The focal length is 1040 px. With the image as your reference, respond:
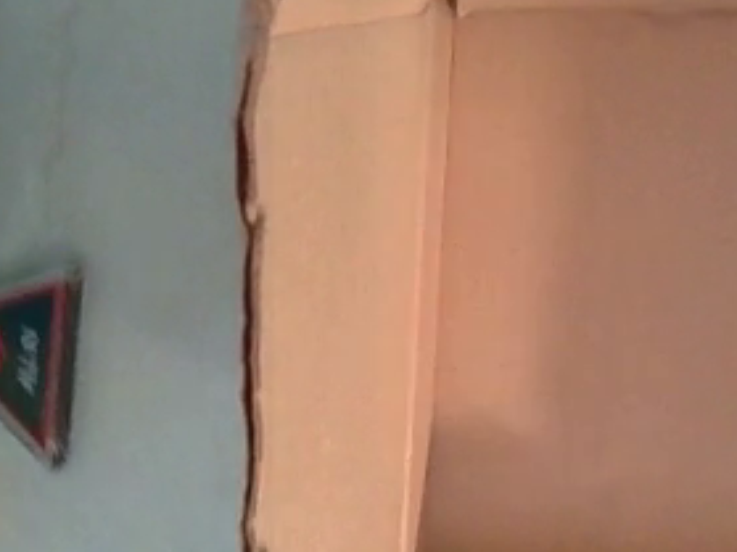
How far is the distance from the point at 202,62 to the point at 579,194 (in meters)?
0.104

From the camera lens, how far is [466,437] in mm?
255

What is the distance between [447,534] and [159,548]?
107 mm

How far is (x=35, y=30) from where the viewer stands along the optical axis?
28.8 cm

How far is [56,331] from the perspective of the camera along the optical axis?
0.303m

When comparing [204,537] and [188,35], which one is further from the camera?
[204,537]

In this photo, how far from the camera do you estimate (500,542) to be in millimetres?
260

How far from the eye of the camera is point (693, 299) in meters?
0.242

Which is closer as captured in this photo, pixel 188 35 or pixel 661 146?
pixel 661 146

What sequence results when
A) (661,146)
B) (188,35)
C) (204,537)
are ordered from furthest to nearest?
1. (204,537)
2. (188,35)
3. (661,146)

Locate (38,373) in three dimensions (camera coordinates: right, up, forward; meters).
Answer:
(-0.101, -0.030, 0.309)

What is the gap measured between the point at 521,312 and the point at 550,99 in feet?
0.158

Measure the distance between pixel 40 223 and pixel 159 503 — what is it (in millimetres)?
94

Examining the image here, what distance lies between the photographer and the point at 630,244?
0.241 m

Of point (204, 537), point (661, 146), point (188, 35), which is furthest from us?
point (204, 537)

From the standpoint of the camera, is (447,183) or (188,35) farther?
(188,35)

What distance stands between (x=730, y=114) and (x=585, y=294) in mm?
48

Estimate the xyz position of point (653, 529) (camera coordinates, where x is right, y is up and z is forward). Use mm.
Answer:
(68, -61, 254)

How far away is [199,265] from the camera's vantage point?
29.0cm

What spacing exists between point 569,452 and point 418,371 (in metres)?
0.051

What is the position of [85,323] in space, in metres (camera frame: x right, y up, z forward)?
(-0.085, -0.014, 0.307)

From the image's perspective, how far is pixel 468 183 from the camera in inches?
9.48

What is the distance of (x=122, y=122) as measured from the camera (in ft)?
0.940
